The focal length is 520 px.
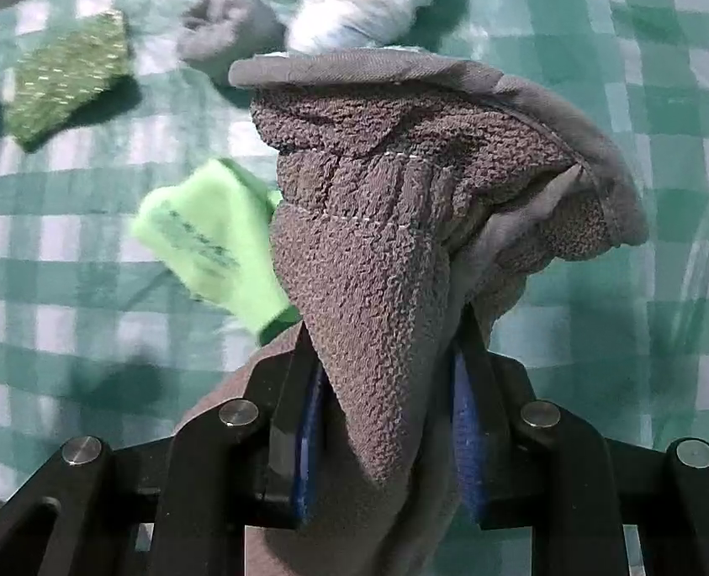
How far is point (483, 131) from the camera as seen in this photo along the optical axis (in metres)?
0.09

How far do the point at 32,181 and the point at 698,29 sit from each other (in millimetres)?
452

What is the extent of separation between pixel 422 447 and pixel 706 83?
0.889ft

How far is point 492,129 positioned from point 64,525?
0.09 m

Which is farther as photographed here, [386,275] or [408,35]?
[408,35]

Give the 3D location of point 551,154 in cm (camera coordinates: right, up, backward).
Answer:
(3.6, 2.4, -8.9)

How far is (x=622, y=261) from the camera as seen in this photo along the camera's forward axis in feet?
0.79

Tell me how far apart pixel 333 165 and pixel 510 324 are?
0.591 ft

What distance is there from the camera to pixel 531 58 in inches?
9.97

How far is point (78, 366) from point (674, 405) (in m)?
0.34

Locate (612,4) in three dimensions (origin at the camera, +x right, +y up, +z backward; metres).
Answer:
(0.153, 0.162, -0.245)

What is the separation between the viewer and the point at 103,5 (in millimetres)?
309

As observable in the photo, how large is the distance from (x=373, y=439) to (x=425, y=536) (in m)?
0.04

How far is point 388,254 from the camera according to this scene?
92 mm

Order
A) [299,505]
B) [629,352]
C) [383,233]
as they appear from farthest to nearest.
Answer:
[629,352]
[383,233]
[299,505]

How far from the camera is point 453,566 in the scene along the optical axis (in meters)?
0.24

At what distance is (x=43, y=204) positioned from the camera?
1.002ft

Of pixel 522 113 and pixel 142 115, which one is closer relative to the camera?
pixel 522 113

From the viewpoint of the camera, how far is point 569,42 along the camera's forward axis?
0.817 feet

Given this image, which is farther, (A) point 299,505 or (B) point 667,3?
(B) point 667,3

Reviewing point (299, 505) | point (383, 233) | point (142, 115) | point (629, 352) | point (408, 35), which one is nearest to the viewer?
point (299, 505)

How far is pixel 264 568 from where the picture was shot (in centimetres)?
10.6

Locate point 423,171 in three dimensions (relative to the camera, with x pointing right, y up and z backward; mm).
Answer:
(12, 21, -91)
